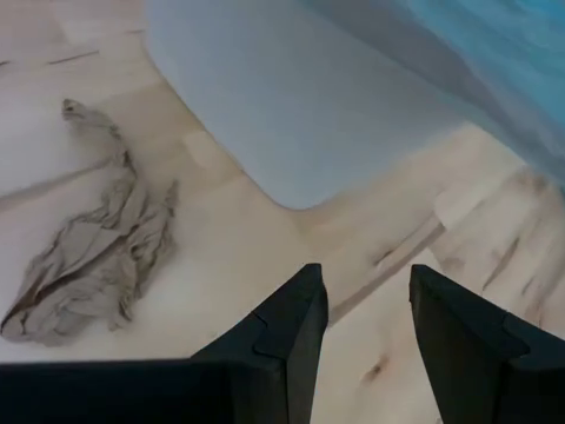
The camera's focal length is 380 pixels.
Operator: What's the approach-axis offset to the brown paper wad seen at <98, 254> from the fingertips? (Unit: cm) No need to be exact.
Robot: 10 centimetres
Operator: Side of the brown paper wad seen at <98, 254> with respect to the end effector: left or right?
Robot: left
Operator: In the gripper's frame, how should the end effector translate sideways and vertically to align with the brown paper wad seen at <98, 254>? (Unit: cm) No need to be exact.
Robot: 15 centimetres to the left; 4 centimetres down
